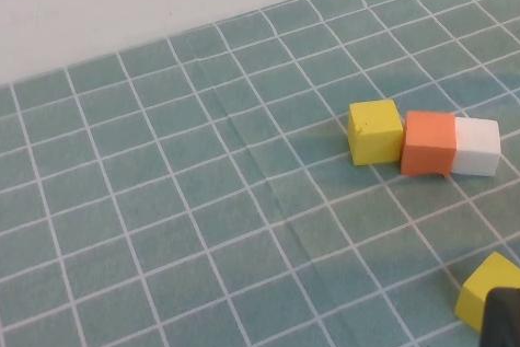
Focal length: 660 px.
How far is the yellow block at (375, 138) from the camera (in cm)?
50.9
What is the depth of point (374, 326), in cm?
43.2
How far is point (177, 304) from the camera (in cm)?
44.8
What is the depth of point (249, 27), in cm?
64.1
